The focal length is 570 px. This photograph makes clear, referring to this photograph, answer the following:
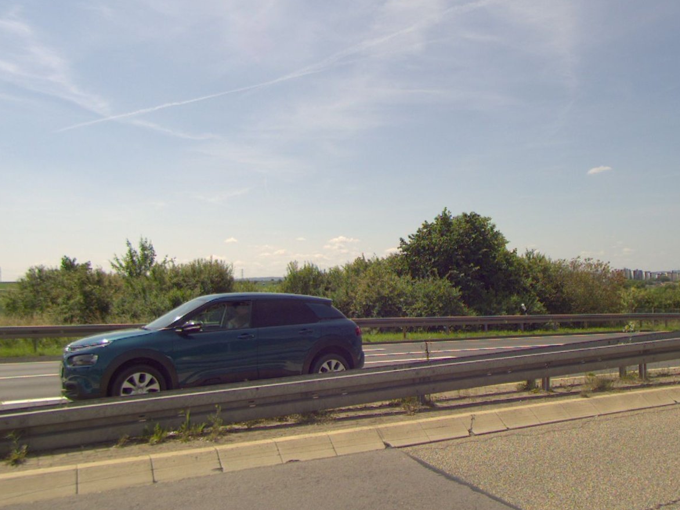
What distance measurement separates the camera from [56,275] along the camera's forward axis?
26.2 m

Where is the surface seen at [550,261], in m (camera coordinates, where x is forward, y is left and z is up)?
(29.81, -11.20, -0.34)

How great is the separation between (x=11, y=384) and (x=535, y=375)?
333 inches

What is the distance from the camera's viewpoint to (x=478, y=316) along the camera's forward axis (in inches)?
888

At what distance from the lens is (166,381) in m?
7.31

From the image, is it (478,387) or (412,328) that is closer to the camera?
(478,387)

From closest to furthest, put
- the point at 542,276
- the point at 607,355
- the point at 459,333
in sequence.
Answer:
the point at 607,355 → the point at 459,333 → the point at 542,276

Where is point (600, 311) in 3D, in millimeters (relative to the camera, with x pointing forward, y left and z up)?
(25916, -12143, -2518)

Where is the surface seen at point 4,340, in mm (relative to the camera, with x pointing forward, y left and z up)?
(17261, 9803, -2443)

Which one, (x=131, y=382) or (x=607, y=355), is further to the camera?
(x=607, y=355)

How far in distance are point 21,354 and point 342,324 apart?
10880 mm

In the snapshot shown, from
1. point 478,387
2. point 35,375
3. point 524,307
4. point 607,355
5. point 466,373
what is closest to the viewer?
point 466,373

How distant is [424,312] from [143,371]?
1855 cm

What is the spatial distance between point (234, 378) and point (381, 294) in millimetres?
19569

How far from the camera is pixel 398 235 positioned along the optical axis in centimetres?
2815

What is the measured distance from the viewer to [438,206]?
27.5 m

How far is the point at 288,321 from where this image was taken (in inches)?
316

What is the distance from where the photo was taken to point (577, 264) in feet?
100

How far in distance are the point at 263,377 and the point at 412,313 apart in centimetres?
1553

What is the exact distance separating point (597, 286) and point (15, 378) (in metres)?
27.7

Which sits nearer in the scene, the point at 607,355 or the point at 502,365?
the point at 502,365

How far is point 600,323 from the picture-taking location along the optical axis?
2623cm

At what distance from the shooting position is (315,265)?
28.6 metres
